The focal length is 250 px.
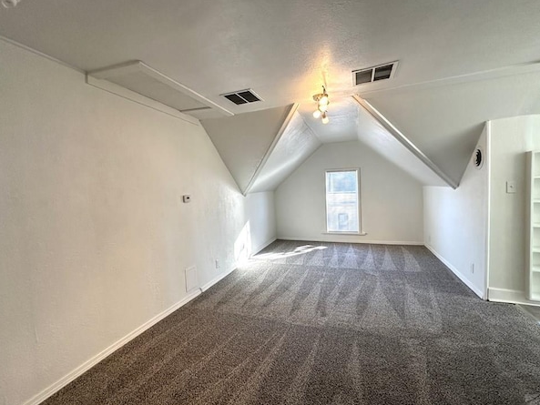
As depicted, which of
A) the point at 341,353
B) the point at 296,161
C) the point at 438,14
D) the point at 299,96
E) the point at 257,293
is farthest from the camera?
the point at 296,161

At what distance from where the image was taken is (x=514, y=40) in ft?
5.81

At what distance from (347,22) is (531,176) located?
2.69 metres

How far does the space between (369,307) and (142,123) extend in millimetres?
3216

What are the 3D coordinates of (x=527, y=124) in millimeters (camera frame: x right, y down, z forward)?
(2783, -847, 2723)

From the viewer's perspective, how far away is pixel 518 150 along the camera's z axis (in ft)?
9.12

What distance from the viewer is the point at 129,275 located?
2456 mm

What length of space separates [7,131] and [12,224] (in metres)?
0.60

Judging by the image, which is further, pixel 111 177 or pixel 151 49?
pixel 111 177

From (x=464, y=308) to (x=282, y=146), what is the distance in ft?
10.3

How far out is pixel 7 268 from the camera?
1605mm

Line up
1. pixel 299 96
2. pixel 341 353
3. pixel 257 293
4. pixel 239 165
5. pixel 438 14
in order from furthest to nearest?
pixel 239 165
pixel 257 293
pixel 299 96
pixel 341 353
pixel 438 14

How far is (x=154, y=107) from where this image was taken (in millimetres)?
2771

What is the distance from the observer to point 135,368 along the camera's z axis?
2053 millimetres

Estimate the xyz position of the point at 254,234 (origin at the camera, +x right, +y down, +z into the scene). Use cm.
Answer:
(-34, 69, 551)

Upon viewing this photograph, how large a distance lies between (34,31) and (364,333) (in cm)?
337

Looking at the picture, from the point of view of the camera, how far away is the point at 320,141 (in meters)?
5.86

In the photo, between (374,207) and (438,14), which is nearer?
(438,14)

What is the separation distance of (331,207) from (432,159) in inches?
119

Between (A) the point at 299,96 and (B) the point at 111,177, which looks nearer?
(B) the point at 111,177

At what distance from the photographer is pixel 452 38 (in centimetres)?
172

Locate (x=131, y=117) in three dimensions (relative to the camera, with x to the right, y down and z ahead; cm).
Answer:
(-138, -85, 251)

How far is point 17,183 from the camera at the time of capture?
5.45 ft
